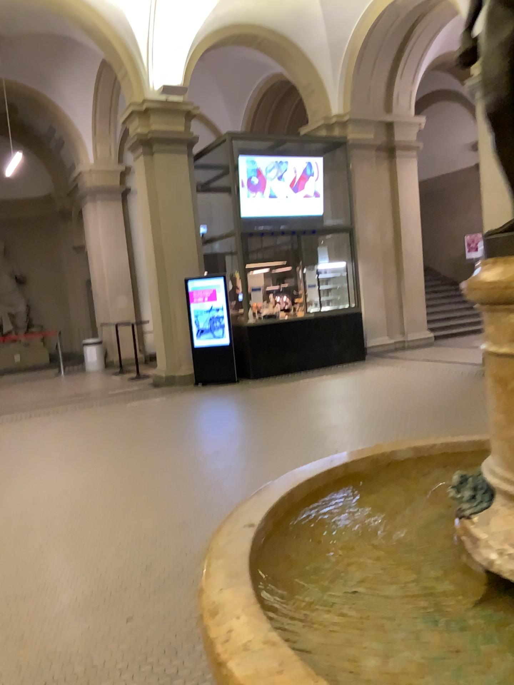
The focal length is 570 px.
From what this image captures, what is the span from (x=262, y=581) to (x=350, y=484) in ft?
2.39

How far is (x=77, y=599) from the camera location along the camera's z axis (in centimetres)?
285

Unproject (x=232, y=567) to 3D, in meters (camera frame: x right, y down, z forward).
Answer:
(-0.06, 0.57, 1.39)

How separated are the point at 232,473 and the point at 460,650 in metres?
3.39

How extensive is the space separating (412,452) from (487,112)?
4.77ft

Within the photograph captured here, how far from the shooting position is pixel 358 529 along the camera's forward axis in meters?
1.81

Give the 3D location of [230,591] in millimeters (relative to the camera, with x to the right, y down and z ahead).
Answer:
(-57, 566, 1256)

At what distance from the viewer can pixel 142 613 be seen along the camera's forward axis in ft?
8.79

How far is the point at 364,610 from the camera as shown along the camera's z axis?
4.60 feet

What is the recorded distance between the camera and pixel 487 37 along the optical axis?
4.16 feet

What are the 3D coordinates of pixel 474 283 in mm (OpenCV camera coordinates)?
(519, -122, 1354)

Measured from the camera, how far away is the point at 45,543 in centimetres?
355

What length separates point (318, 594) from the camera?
1479mm

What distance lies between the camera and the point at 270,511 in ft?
5.91

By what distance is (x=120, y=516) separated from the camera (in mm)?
3885
